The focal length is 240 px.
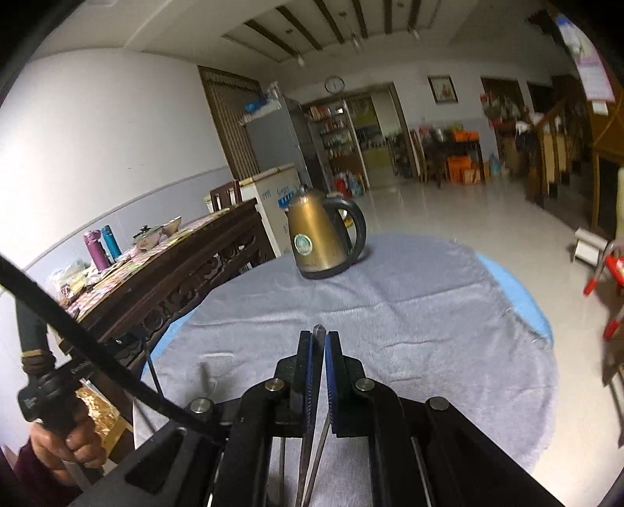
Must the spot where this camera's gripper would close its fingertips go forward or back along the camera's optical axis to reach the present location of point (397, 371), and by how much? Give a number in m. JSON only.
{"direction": "forward", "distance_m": 0.180}

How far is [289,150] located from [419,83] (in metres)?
2.958

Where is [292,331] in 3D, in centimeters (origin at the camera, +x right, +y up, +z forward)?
(-4.7, -11.0, 45.9)

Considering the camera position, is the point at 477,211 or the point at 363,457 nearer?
the point at 363,457

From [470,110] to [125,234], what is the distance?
5.296m

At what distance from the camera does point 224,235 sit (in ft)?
2.848

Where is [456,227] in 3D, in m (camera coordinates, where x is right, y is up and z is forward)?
(1.316, 0.452, 1.952)

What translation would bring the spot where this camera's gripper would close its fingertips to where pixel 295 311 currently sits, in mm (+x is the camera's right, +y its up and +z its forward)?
(-47, -43, 384)

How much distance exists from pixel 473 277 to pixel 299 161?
2.795 meters

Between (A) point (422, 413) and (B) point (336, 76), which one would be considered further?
(B) point (336, 76)

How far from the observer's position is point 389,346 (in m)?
0.354

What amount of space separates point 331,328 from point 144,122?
7.174ft

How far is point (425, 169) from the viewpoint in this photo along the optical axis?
3711 millimetres

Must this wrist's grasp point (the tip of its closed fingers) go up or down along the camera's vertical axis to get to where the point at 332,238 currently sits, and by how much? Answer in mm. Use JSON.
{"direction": "up", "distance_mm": 126}

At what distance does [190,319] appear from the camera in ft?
2.015

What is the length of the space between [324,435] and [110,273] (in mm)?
965

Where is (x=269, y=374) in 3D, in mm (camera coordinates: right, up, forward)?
(-78, -167, 375)

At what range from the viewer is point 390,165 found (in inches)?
173.57

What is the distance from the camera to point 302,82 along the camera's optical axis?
3.514 meters

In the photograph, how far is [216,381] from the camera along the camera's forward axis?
15.21 inches

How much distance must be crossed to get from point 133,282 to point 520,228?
260.8 centimetres

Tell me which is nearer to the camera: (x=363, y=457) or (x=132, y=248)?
(x=363, y=457)

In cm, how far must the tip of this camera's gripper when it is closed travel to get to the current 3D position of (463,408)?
23.7

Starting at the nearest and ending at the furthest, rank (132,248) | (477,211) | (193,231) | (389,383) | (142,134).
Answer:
(389,383) → (193,231) → (132,248) → (142,134) → (477,211)

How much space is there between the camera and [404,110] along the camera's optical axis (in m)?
3.429

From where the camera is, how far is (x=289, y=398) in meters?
0.076

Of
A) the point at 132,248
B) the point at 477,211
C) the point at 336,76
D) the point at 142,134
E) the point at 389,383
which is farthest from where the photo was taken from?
the point at 336,76
